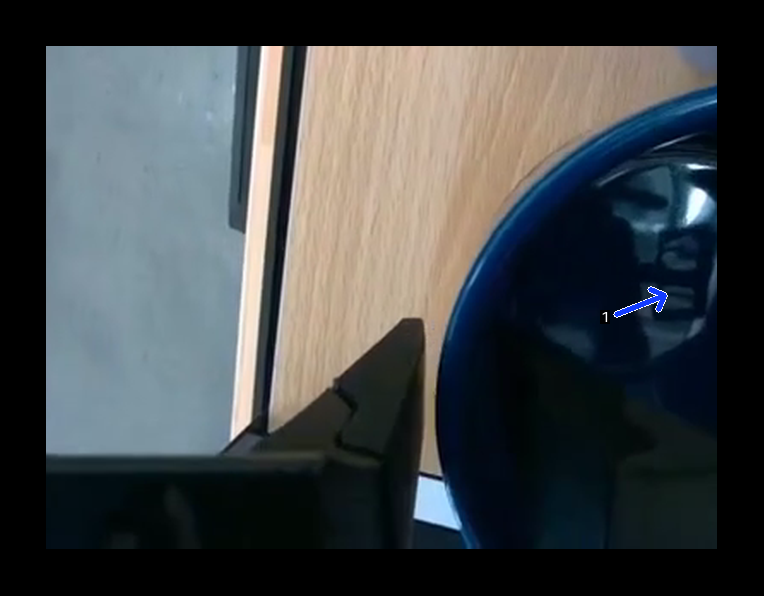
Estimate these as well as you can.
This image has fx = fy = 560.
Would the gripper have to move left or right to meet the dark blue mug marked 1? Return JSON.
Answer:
{"estimate": "right"}
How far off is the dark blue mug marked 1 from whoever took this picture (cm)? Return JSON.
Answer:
{"estimate_cm": 13.6}
